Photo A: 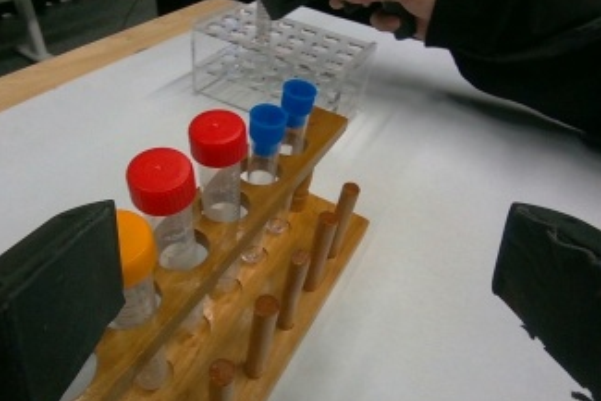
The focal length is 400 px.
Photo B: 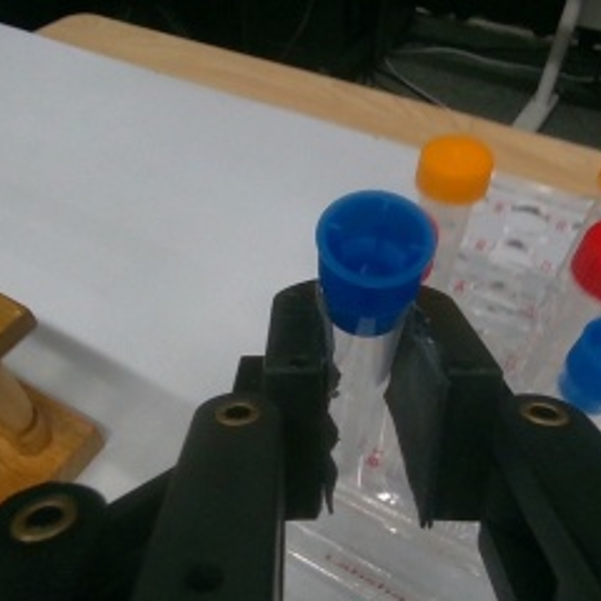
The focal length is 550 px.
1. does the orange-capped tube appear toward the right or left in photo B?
right
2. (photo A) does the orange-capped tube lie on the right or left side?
left
